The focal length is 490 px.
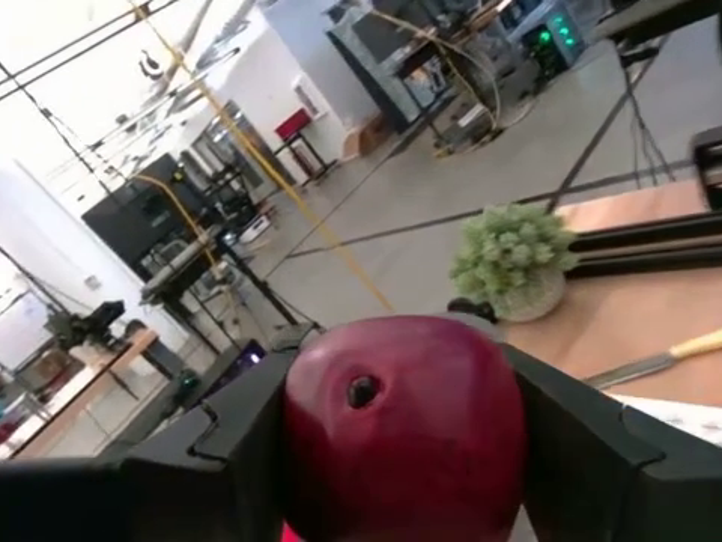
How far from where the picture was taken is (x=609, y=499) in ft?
0.209

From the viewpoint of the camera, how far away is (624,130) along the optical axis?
2844 mm

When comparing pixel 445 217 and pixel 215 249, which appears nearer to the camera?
pixel 215 249

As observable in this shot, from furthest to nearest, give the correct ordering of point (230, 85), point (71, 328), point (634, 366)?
point (230, 85), point (71, 328), point (634, 366)

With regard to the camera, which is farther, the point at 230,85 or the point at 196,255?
the point at 230,85

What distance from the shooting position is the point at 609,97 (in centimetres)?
340.4

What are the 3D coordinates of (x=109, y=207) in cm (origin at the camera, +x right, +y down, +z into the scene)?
(-142.0, -36.0, 270.1)

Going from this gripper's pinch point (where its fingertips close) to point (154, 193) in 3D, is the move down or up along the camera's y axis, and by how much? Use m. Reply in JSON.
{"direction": "up", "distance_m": 0.457}

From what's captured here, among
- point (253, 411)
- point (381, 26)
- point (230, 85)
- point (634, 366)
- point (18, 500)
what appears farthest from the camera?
point (230, 85)

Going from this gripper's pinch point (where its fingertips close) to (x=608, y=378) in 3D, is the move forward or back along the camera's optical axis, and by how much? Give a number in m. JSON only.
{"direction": "forward", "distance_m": 0.361}

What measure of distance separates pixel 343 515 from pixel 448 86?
17.243ft

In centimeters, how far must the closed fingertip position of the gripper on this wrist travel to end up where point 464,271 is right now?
49.6

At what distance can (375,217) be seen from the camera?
4.575 metres

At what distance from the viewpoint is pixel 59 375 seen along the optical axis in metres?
3.100

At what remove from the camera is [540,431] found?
81mm

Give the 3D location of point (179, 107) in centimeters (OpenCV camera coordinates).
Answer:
(-179.7, -161.5, 477.6)

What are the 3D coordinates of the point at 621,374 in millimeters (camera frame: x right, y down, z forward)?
(248, 98, 465)

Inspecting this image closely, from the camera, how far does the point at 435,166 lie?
4.756 metres

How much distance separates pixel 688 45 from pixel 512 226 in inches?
138.10

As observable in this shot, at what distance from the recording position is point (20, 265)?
3656 millimetres

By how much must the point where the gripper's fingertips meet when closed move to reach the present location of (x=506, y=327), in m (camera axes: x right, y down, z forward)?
(0.182, 0.054, 0.531)

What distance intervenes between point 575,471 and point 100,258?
4356 mm

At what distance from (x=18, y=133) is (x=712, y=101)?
4.717m

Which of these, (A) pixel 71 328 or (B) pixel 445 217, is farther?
(B) pixel 445 217

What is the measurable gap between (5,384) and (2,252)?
3.390ft

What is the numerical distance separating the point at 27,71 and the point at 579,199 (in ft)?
13.936

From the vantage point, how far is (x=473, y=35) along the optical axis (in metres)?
4.314
